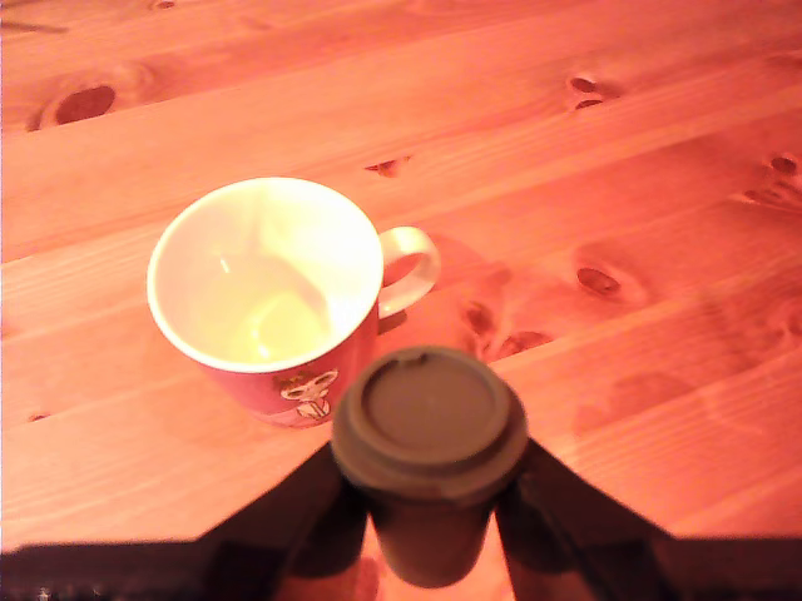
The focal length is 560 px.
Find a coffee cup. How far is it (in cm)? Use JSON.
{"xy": [270, 282], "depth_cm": 26.5}
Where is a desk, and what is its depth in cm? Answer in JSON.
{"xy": [627, 164], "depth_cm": 33.8}
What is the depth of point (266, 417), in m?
0.24
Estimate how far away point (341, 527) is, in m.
0.10
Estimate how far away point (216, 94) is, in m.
0.36
